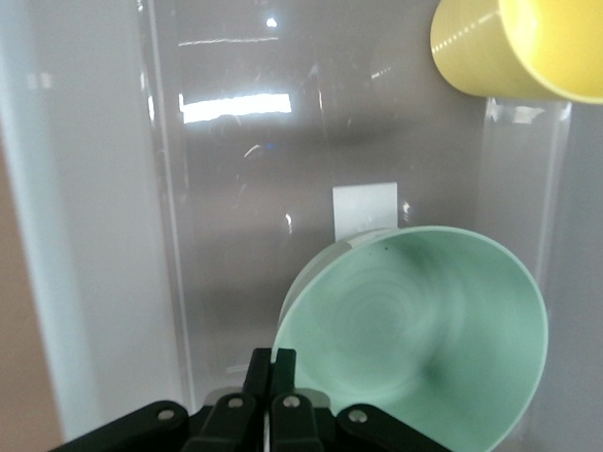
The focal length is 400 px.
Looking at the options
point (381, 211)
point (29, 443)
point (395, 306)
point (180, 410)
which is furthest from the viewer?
point (29, 443)

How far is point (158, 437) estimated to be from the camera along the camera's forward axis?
101mm

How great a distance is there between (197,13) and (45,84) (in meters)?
0.084

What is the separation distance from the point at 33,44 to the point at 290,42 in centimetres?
12.6

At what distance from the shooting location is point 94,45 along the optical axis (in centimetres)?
19.6

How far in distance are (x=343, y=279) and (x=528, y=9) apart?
0.529 feet

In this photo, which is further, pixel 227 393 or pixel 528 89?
pixel 528 89

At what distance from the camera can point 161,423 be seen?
10.4 centimetres

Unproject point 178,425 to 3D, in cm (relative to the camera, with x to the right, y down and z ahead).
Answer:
(-3.3, 5.4, 10.6)

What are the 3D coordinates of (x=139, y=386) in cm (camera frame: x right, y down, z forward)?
(-9.8, 9.7, 23.7)

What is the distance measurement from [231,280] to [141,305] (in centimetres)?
5.3

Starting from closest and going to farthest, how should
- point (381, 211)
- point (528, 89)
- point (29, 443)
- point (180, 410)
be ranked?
1. point (180, 410)
2. point (528, 89)
3. point (381, 211)
4. point (29, 443)

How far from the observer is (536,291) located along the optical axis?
0.535 feet

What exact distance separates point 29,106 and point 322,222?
0.535 feet

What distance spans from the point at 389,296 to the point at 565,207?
12.0cm

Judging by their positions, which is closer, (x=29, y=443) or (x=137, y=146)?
(x=137, y=146)

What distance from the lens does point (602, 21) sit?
0.172 meters

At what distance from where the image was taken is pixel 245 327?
235 mm

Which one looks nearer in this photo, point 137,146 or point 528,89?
point 528,89

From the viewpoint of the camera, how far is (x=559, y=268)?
0.779ft

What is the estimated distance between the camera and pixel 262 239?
22.4cm

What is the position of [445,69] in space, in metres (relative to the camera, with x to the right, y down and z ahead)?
(0.071, -0.078, 0.199)

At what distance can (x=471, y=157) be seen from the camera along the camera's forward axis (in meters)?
0.220
